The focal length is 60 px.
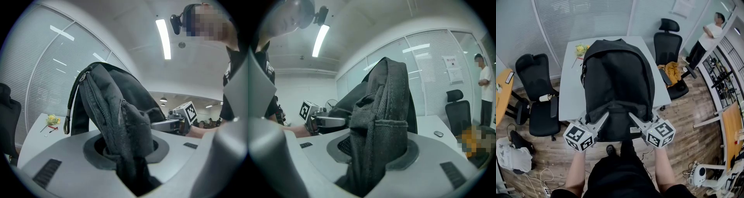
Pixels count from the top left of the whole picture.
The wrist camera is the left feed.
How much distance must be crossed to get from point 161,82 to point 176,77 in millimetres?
691

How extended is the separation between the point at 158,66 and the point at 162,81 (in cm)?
72.4

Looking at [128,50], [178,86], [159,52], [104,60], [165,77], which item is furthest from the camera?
[165,77]

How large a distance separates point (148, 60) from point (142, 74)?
2.677 ft

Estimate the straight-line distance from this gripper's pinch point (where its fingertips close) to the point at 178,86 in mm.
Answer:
3045

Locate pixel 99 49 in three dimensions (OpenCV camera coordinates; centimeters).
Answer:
(-53.5, -104.4, 95.6)

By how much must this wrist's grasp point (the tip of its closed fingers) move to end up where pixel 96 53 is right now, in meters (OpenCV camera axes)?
(-0.574, -0.958, 0.831)

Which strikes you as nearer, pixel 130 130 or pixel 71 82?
pixel 130 130

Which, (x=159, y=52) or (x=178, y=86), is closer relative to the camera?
(x=159, y=52)

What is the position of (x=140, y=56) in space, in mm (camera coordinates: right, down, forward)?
(604, -1640, 1924)

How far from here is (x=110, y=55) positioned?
121.0 centimetres

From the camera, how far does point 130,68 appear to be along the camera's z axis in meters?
1.934

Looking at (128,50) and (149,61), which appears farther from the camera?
(149,61)

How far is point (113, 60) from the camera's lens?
1.305 meters

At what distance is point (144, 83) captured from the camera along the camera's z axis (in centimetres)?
279.9

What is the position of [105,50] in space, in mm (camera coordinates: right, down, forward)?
(-445, -1091, 1073)

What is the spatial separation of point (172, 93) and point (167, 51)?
66.17 inches

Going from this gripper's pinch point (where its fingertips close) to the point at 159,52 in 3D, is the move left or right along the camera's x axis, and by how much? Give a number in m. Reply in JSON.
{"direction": "right", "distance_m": 1.124}

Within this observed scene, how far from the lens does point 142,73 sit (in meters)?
2.749

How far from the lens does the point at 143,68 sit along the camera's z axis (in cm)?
259.0

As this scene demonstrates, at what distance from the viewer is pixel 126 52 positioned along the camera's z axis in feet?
5.473

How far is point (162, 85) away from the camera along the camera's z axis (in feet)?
7.740

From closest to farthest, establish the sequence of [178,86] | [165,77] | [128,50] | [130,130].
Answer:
[130,130] → [128,50] → [178,86] → [165,77]

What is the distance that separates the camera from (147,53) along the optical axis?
5.554ft

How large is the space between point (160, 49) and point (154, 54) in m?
0.313

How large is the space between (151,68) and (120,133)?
297.2 cm

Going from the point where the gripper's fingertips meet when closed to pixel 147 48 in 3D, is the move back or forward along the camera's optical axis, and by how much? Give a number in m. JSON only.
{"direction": "forward", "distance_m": 1.390}
